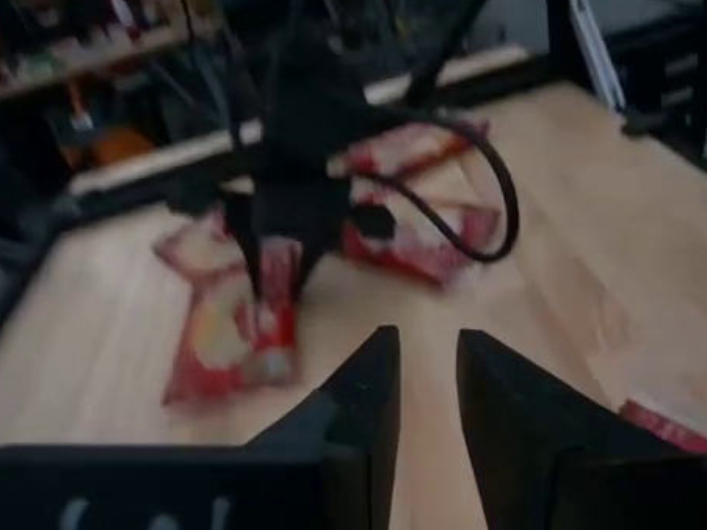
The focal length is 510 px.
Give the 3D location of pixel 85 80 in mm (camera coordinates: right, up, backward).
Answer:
(-1337, 923, -2621)

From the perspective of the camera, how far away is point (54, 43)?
286.8 cm

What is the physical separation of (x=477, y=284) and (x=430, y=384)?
10.5 cm

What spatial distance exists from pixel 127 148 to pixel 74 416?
7.831 ft

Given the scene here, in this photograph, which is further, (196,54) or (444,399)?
(196,54)

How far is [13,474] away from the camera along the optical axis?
0.035 meters

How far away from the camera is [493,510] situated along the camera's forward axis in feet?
0.266

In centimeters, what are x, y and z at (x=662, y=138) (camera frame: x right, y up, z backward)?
(31.8, 13.0, -49.7)

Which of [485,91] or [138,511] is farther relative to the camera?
[485,91]

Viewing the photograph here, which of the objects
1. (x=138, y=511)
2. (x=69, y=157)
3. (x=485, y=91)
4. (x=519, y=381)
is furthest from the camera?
(x=69, y=157)

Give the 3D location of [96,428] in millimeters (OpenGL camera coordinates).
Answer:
(-197, -126, -403)

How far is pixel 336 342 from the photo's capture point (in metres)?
0.405

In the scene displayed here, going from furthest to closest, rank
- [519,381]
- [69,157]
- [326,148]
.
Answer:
[69,157]
[326,148]
[519,381]

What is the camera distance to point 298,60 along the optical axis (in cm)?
30.9

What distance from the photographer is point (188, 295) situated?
0.513m

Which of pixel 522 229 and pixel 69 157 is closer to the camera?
pixel 522 229

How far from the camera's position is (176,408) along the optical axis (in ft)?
1.298

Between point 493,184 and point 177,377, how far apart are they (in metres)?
0.352

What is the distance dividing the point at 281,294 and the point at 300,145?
161 millimetres

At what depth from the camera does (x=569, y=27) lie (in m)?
0.609

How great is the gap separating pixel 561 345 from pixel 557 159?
10.26 inches

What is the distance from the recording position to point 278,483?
0.114 feet

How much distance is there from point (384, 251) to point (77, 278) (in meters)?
0.371
